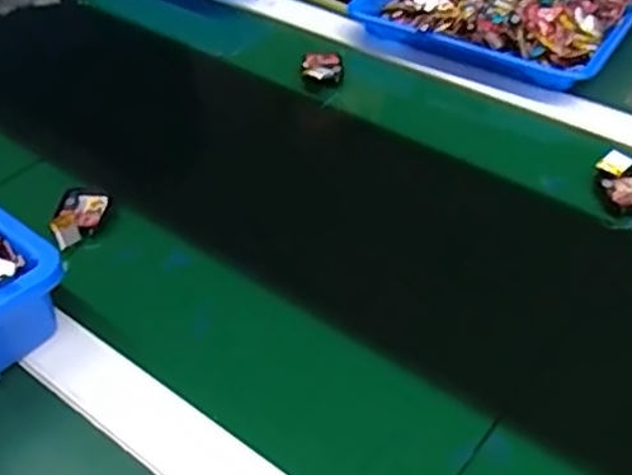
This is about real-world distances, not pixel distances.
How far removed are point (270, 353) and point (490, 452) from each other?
140 millimetres

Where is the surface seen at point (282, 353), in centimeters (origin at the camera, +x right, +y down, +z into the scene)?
(-2.1, 7.2, 45.7)

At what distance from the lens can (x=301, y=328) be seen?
1.540ft

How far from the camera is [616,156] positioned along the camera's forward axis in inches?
22.28

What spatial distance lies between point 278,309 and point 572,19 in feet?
1.327

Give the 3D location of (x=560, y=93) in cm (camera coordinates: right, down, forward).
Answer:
(21.6, -12.7, 65.9)

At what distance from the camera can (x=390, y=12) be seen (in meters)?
0.731

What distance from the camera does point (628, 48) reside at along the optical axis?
27.29 inches

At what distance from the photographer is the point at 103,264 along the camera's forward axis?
1.710 feet

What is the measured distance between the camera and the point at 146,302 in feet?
1.590

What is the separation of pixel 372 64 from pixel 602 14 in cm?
21.6

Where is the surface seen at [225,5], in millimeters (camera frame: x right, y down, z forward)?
(-100, -255, 817)

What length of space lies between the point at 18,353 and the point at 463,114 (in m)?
0.445

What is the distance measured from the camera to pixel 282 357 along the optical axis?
0.455m

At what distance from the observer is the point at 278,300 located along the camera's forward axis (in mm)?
482

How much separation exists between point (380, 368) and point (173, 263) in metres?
0.163

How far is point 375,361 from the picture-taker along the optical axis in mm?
455

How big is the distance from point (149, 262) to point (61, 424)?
0.140m
